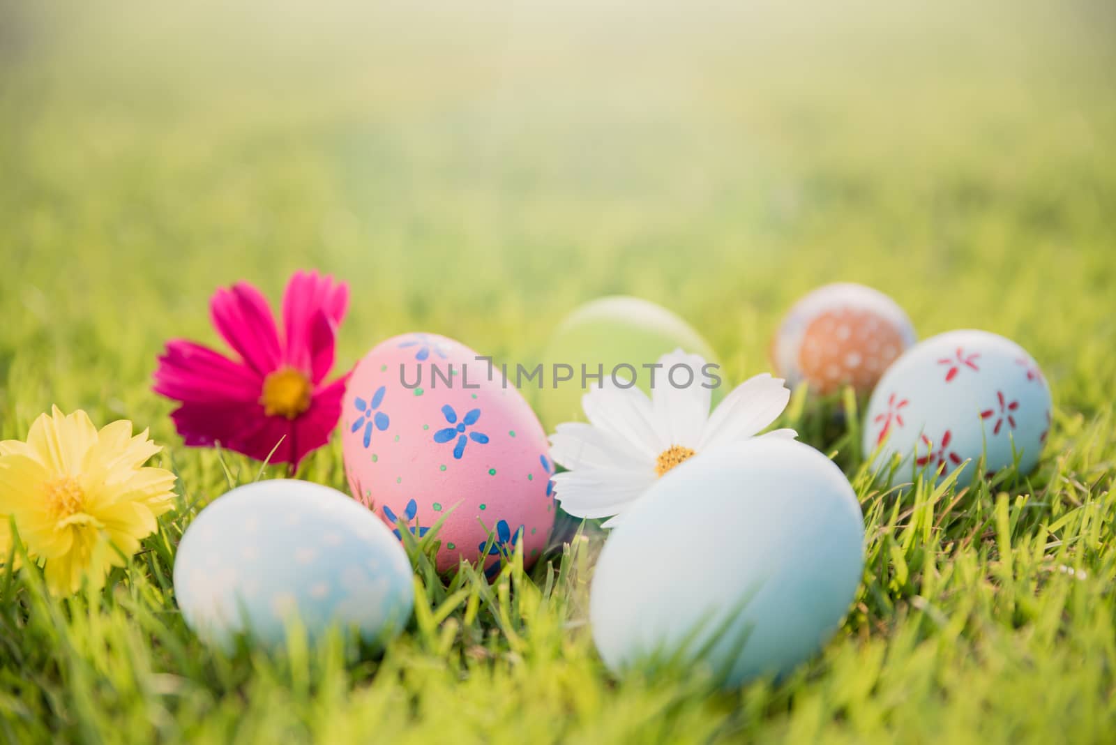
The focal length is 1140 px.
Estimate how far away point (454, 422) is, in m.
0.235
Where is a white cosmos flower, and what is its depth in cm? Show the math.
Pixel: (653, 434)
Endpoints: (555, 476), (780, 380)
Size in pixels = √((780 - 555)² + (476 - 380)²) = 245 px
True size ≈ 5.2 cm
Depth = focal length · true size / size in pixels = 1140 · 5.2 / 245 = 24.2 cm
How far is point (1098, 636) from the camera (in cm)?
19.9
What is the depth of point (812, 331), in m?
0.315
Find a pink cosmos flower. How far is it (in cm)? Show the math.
Pixel: (261, 372)
Endpoints: (187, 444), (346, 288)
Size in pixels = √((346 - 187)² + (444 - 288)²) = 223 px
True size ≈ 5.1 cm
Depth = focal length · true size / size in pixels = 1140 · 5.1 / 223 = 26.1 cm
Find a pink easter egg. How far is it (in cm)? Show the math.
Pixel: (446, 450)
Endpoints: (366, 356), (538, 554)
Size in pixels = √((538 - 366)² + (554 - 356)²) = 262 px
True size ≈ 5.5 cm
Depth = focal length · true size / size in pixels = 1140 · 5.5 / 262 = 23.9 cm
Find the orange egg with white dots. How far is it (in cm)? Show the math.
Pixel: (840, 338)
Endpoints: (771, 358), (909, 319)
Size in pixels = √((909 - 771)² + (358 - 319)²) = 143 px
True size ≈ 3.9 cm
Depth = focal length · true size / size in pixels = 1140 · 3.9 / 143 = 31.1 cm
